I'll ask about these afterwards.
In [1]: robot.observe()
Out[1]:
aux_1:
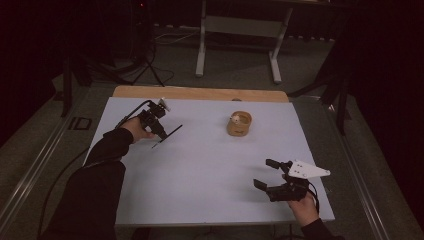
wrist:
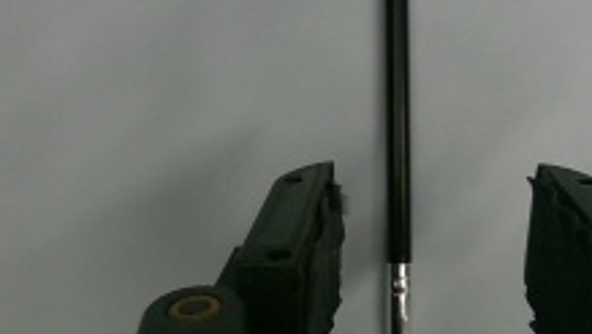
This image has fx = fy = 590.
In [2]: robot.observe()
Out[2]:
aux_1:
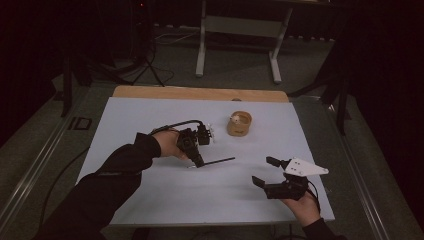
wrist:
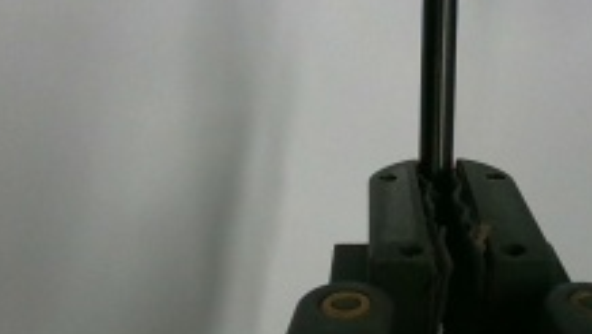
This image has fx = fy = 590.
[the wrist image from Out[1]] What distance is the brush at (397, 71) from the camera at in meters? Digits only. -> 0.141
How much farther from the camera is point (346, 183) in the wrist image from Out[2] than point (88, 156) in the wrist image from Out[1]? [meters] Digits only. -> 0.045
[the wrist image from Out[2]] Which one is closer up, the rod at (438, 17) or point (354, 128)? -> rod at (438, 17)
